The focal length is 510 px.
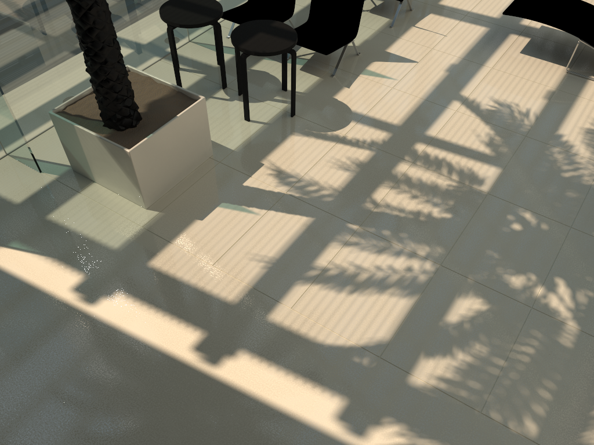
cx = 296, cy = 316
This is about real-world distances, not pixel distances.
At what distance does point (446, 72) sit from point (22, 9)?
4.67 meters

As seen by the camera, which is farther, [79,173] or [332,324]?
[79,173]

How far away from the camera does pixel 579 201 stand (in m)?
4.96

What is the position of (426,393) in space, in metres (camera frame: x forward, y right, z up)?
(3.72, 0.95, -0.56)

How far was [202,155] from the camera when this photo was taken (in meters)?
5.11

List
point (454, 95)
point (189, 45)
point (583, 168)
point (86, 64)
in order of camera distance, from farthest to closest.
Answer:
1. point (189, 45)
2. point (454, 95)
3. point (583, 168)
4. point (86, 64)

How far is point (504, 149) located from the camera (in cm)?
541

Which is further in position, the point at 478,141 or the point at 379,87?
the point at 379,87

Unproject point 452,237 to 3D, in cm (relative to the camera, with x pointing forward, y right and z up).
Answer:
(464, 143, 73)

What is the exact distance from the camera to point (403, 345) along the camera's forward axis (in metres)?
3.95

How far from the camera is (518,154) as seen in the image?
17.6ft

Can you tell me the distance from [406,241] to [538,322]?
130 cm

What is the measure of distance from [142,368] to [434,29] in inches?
241

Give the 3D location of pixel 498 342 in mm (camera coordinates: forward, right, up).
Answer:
(3987, 1589, -202)

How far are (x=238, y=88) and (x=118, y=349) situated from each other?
3.55 metres

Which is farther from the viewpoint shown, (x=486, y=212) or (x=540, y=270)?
(x=486, y=212)

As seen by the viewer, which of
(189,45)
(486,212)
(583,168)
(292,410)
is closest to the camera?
(292,410)

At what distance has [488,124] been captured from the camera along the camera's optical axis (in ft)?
18.6

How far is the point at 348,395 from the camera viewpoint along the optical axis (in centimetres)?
369

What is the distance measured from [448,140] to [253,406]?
3.71 metres

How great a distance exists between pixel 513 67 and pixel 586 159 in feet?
6.05

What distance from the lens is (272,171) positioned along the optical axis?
16.8 ft

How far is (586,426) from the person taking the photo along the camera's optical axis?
359cm
